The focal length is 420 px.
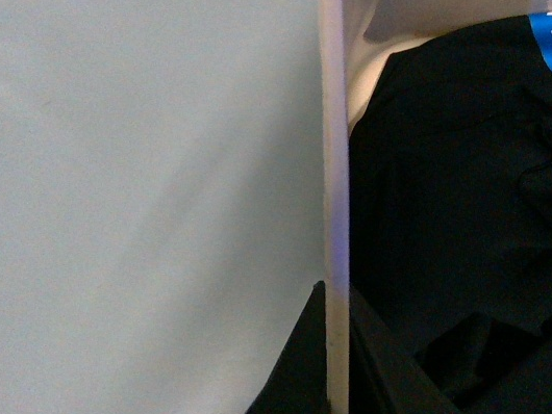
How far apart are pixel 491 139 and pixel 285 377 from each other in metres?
0.20

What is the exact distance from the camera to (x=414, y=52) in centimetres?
23.1

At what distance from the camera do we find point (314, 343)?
7.3 cm

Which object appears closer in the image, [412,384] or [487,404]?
[412,384]

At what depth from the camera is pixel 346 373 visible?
7.6 cm

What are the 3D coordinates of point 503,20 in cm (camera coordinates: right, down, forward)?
(12.4, -10.2, 22.4)

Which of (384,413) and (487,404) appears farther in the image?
(487,404)

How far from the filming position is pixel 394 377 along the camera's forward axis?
6.7 cm

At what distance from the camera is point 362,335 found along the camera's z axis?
75 millimetres

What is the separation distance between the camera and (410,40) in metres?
0.23

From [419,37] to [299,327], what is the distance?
0.677ft

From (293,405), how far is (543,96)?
0.22 meters

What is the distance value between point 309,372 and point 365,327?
0.051ft

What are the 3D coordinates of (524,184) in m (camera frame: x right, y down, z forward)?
(0.127, -0.011, 0.208)

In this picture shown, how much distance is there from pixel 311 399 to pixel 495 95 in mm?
213

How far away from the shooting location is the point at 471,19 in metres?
0.22

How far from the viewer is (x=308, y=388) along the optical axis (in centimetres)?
6.4

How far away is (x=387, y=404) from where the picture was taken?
0.206ft

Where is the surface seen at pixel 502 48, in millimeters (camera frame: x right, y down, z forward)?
(124, -87, 223)
